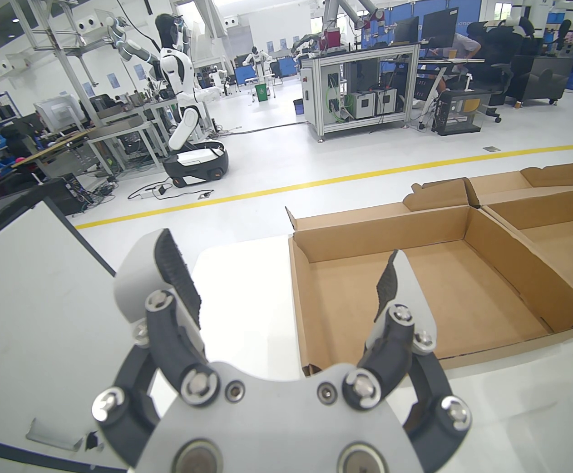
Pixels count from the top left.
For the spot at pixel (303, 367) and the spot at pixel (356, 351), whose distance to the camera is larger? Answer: spot at pixel (356, 351)
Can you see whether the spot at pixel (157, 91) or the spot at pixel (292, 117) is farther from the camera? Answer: spot at pixel (292, 117)
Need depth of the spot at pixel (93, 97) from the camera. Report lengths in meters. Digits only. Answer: 3.227
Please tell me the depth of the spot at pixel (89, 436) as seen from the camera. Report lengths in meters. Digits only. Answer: 0.316
